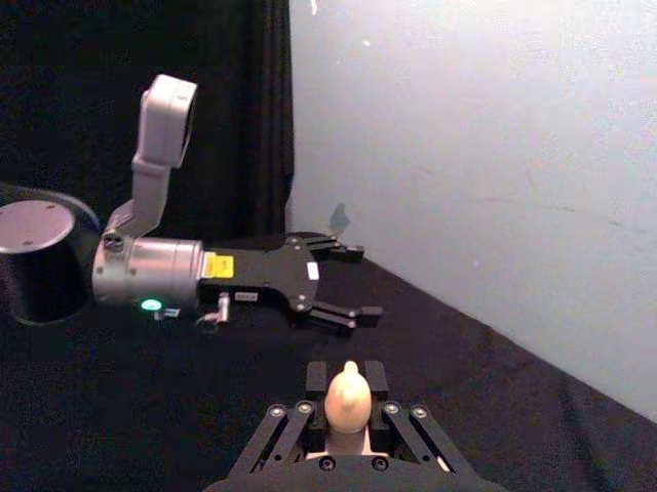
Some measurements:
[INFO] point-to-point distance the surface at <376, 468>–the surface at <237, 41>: 0.942 m
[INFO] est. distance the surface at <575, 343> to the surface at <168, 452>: 0.427 m
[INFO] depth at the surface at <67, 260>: 0.283 m
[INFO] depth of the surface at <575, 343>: 0.448 m
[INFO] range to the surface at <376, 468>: 0.095 m
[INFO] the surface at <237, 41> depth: 0.869 m
